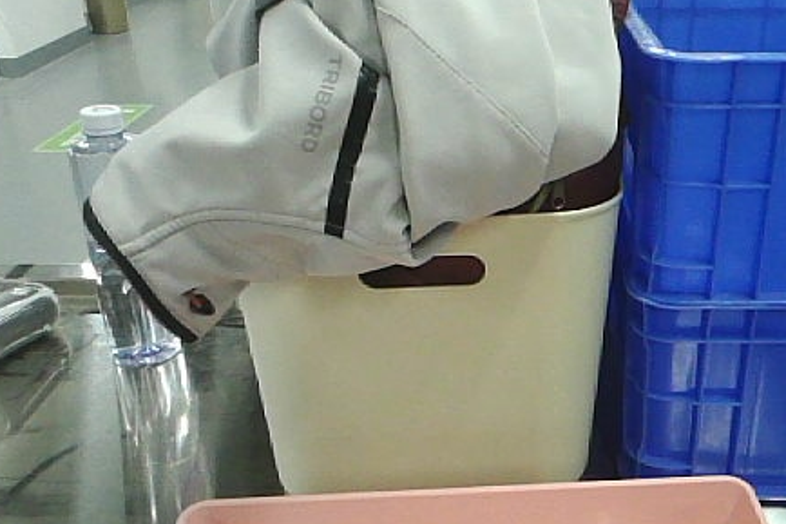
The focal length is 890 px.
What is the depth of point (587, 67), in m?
0.477
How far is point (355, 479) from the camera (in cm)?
61.5
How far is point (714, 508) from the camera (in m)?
0.523
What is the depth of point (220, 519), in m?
0.505
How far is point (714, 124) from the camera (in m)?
0.528
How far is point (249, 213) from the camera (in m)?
0.432
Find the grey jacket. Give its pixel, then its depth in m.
(402, 57), 0.411 m
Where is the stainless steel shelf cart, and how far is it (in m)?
(58, 461), 0.701 m
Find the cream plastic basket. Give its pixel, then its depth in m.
(500, 378), 0.586 m
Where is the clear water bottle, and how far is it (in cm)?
(102, 136), 74.3 cm
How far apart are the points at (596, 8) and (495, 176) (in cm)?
12.2
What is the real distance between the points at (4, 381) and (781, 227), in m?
0.684
